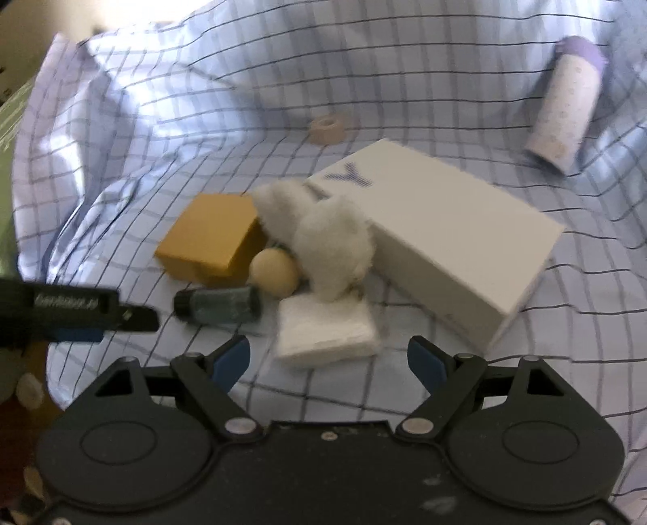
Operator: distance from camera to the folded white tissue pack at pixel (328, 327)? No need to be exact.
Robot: 17 cm or so.
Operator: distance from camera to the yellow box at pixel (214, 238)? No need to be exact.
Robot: 24 cm or so.
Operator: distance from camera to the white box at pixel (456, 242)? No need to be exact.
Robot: 17 cm or so.
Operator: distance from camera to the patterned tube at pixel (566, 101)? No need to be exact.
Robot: 22 cm or so.
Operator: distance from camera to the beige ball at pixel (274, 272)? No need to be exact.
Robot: 21 cm or so.
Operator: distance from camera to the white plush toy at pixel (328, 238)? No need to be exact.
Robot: 16 cm or so.
